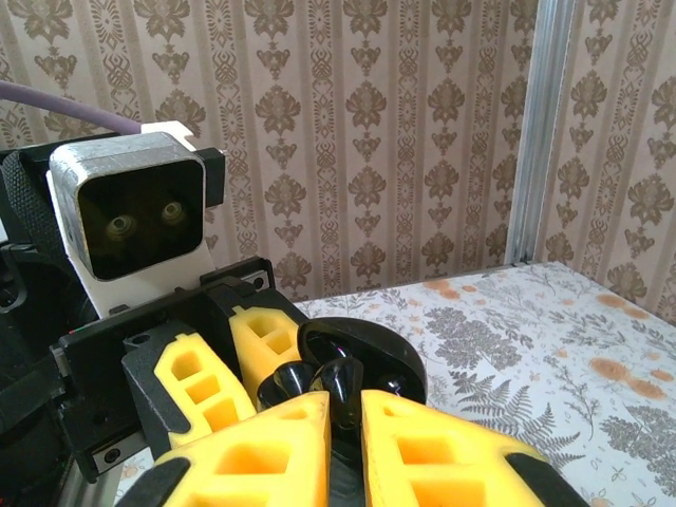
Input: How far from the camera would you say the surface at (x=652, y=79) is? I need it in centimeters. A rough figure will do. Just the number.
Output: 56
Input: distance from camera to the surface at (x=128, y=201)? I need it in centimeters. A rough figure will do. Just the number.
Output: 13
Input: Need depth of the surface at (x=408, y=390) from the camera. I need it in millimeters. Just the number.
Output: 109
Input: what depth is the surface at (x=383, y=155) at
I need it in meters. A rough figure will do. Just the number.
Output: 0.70
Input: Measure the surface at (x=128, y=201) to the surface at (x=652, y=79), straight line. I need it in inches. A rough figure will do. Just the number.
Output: 27
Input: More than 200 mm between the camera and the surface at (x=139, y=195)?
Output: no
